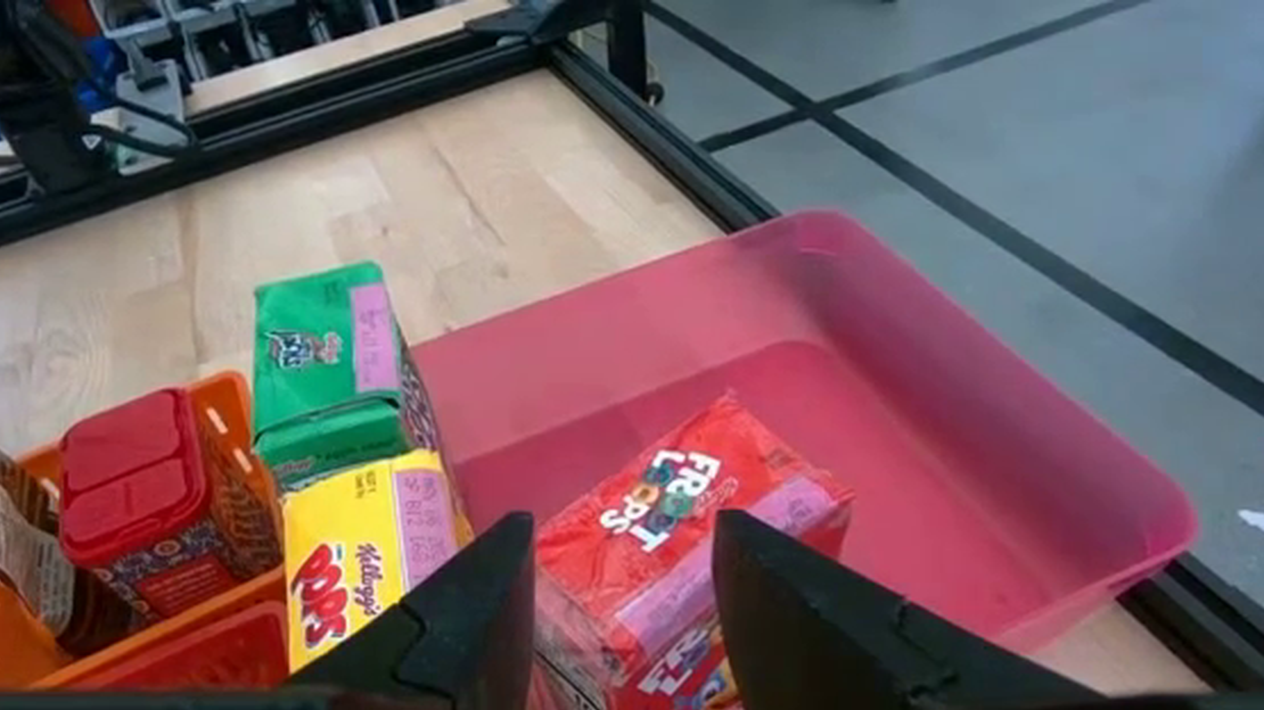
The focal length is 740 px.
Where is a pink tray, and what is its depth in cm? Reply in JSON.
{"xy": [1000, 433], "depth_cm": 26.7}
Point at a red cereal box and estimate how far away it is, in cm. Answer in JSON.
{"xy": [693, 535], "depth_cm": 15.4}
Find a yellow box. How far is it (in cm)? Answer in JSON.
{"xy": [365, 567], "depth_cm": 15.6}
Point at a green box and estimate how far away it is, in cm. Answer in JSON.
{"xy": [331, 342], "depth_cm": 21.7}
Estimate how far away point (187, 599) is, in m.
0.253
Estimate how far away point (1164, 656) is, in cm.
23.9
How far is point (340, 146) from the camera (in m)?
0.546
